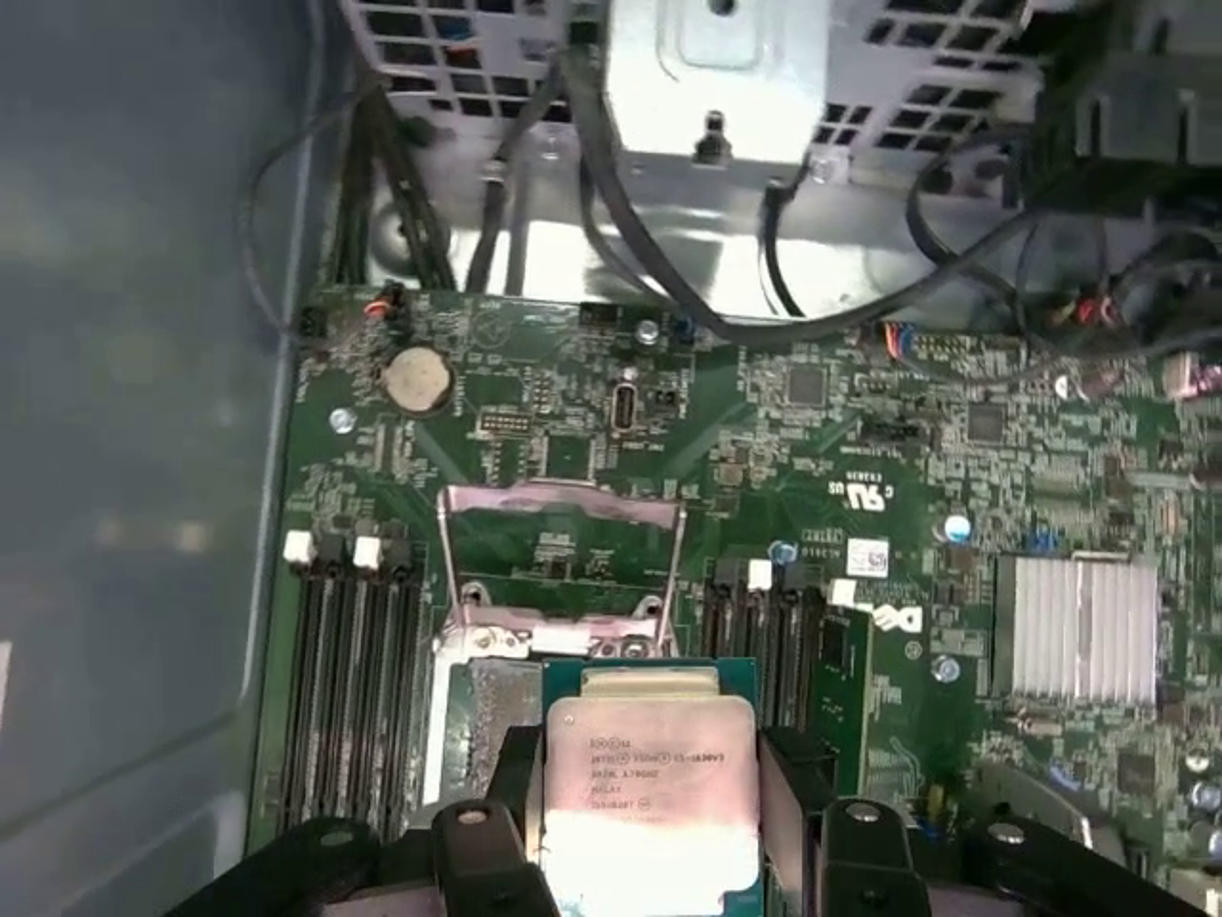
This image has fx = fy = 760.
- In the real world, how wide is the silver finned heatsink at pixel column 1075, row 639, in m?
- Something like 0.046 m.
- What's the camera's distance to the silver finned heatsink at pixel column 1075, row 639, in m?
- Looks like 0.227 m.
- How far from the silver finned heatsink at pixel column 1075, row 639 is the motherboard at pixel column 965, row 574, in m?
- approx 0.036 m
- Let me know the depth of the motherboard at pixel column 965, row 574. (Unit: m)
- It's roughly 0.238 m from the lens.
